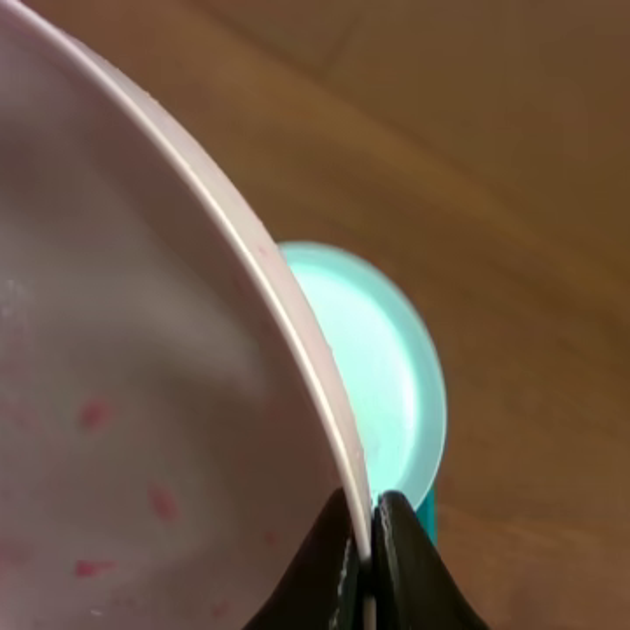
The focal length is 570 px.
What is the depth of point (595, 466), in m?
0.56
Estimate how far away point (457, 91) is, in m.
0.57
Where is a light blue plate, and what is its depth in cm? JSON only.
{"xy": [373, 326], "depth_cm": 40.4}
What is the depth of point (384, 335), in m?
0.41
